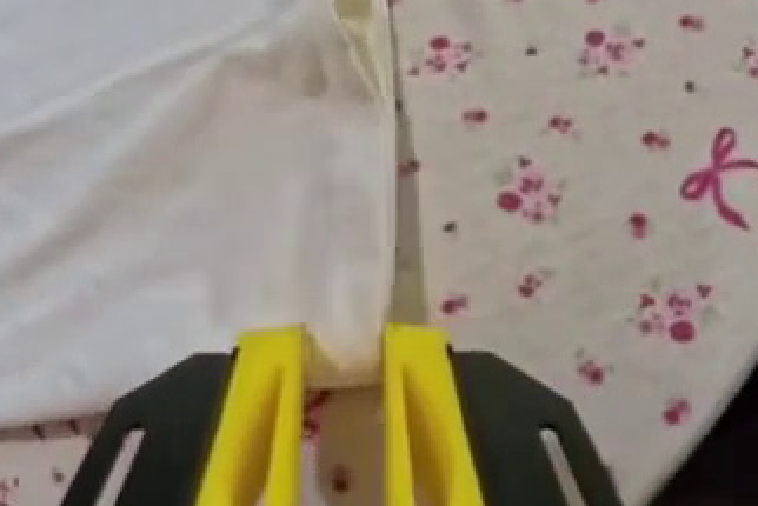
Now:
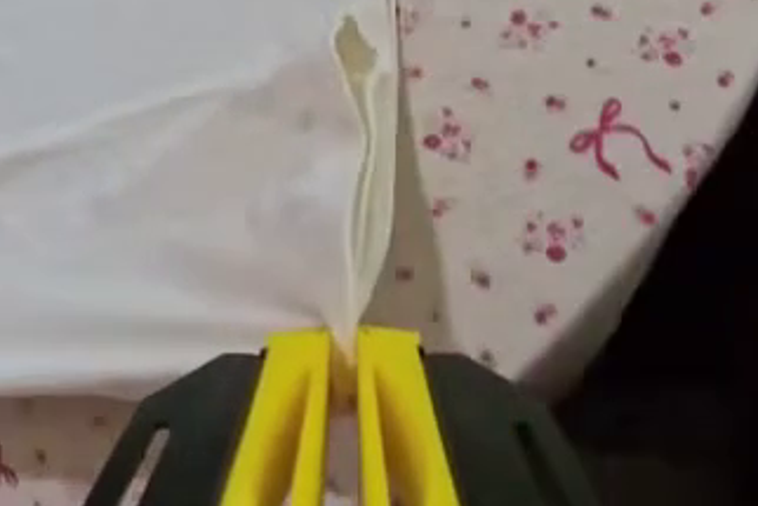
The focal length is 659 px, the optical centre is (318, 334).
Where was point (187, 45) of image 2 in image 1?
[196, 107]
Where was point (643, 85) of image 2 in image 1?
[756, 107]
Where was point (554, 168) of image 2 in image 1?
[665, 219]
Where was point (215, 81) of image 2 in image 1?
[233, 146]
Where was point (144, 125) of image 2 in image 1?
[154, 206]
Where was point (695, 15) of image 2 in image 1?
out of view
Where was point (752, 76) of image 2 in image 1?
out of view
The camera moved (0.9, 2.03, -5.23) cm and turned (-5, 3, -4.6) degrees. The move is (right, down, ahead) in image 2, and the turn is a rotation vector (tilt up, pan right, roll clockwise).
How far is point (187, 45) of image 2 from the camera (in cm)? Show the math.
Same point in image 1: (196, 107)
Lens distortion: too large to triangulate
Depth ≈ 30.0 cm
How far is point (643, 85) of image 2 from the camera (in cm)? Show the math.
Same point in image 1: (756, 107)
Lens distortion: too large to triangulate
Depth ≈ 22.9 cm
